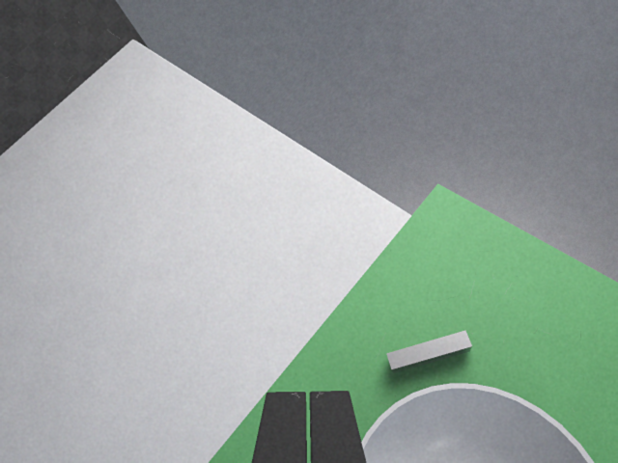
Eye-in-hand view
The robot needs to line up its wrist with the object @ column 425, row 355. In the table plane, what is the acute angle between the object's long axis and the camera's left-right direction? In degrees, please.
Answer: 13
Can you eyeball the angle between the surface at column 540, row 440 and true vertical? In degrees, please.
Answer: 32
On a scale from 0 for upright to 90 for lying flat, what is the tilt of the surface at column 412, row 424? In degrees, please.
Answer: 36
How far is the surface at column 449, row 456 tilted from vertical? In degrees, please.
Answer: 82
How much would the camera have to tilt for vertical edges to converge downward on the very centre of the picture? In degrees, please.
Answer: 29
